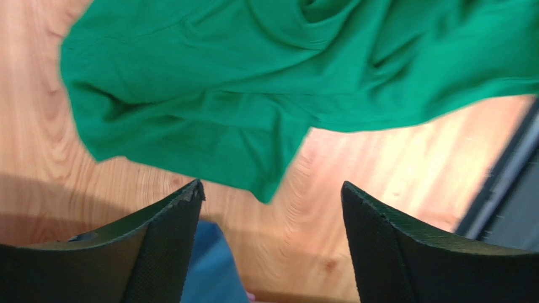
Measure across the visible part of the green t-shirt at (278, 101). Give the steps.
Physical size: about 31.5 cm
Endpoints: (70, 101), (474, 101)
Size in pixels = 474 - 70 = 404 px
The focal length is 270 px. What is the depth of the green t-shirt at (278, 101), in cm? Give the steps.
Distance = focal length * physical size / size in pixels = 270 * 31.5 / 404 = 21.1 cm
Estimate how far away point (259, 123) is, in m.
0.217
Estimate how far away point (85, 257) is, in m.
0.057
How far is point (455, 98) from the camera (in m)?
0.221
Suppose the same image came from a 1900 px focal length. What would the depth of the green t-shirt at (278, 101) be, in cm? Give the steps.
Distance = focal length * physical size / size in pixels = 1900 * 31.5 / 404 = 148.1 cm
